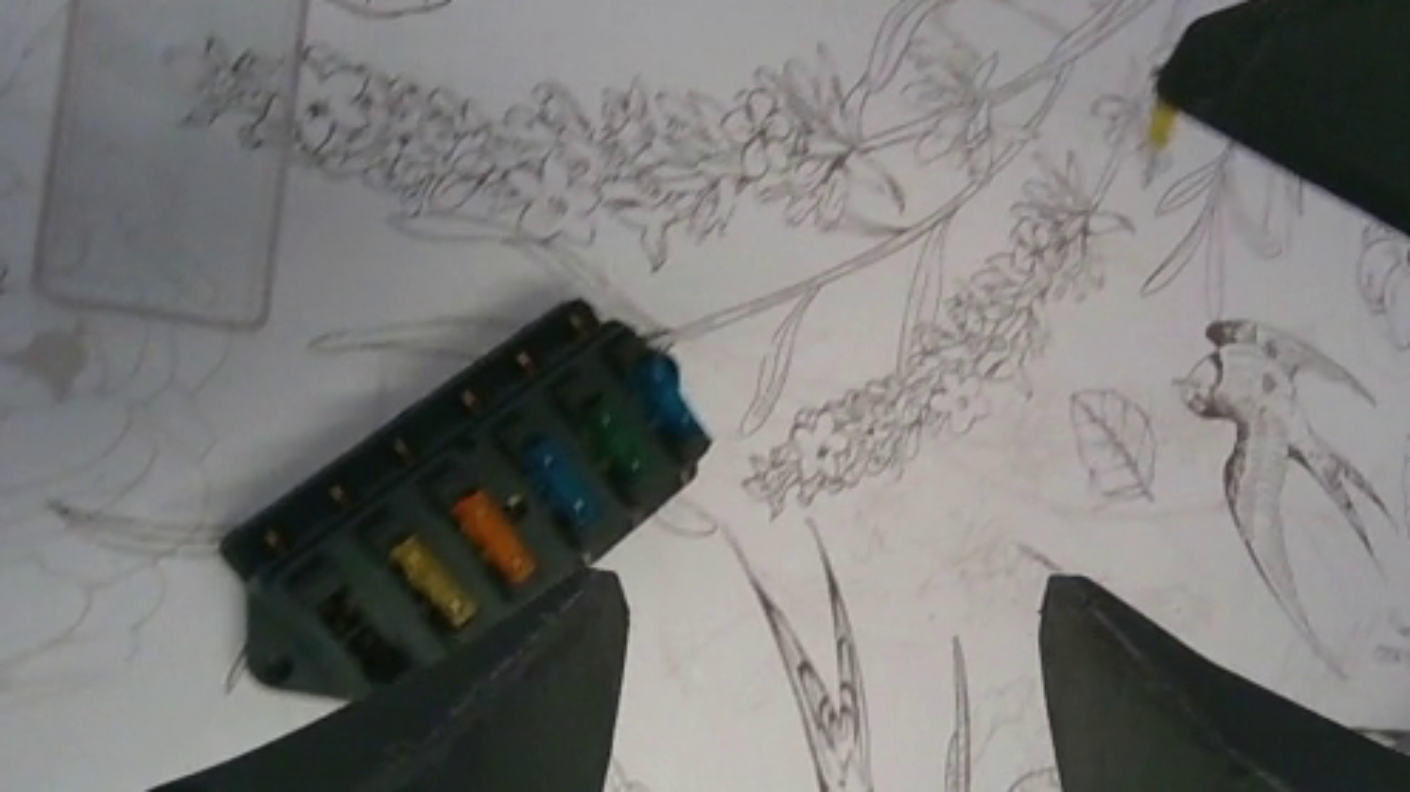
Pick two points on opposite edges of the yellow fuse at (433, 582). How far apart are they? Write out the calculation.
Real size ≈ 2.0 cm
Edge pixels: (395, 544), (469, 618)
Apparent size = √((469 - 395)² + (618 - 544)²) = 105 px
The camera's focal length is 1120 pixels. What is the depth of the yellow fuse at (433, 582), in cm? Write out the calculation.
Depth = focal length · real size / apparent size = 1120 · 2.0 / 105 = 21.3 cm
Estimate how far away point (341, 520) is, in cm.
21.6
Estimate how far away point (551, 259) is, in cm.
26.3
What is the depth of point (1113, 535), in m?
0.37
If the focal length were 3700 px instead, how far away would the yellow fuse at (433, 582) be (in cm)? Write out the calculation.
Depth = focal length · real size / apparent size = 3700 · 2.0 / 105 = 70.5 cm
